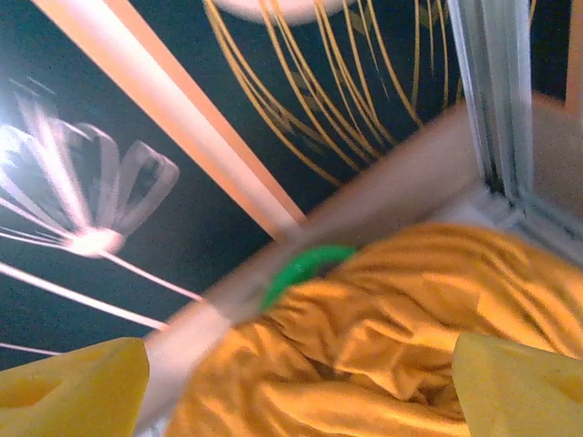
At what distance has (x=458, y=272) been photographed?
25.5cm

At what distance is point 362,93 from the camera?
0.32 m

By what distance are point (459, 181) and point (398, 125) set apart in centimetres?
14.0

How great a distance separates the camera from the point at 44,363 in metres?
0.07

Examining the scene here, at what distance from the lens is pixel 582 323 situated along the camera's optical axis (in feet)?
0.77

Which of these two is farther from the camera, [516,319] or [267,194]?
[267,194]

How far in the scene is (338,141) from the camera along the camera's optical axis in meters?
0.35

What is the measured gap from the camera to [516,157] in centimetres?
39.6

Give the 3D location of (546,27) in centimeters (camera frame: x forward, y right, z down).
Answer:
(28.8, 20.6, -15.7)

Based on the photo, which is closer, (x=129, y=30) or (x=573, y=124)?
(x=129, y=30)

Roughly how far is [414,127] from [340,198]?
0.11 meters

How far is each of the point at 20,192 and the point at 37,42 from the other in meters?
0.11

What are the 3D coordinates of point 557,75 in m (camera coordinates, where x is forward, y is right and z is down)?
(0.306, 0.229, -0.127)

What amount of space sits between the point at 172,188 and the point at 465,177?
1.141 feet

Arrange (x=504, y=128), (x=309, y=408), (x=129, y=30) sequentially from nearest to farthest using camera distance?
(x=129, y=30) → (x=309, y=408) → (x=504, y=128)

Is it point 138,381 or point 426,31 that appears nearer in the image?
point 138,381

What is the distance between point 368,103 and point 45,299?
34.8 centimetres

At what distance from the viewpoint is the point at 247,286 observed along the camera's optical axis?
16.26 inches

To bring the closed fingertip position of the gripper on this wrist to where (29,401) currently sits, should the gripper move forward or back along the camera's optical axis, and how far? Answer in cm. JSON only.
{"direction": "back", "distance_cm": 2.1}

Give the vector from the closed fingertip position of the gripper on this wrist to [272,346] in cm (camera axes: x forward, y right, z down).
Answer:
(21.6, -1.8, 7.2)

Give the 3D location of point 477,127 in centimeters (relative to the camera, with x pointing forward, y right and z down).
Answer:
(39.2, 20.5, -10.5)

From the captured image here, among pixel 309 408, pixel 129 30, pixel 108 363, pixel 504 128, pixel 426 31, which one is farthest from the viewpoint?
pixel 504 128

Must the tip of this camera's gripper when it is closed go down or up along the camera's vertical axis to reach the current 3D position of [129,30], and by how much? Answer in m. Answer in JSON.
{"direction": "up", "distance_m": 0.159}

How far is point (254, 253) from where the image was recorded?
392 mm

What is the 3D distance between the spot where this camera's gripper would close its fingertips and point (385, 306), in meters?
0.18

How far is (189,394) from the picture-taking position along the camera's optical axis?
320 millimetres

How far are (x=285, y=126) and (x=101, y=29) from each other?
0.15 metres
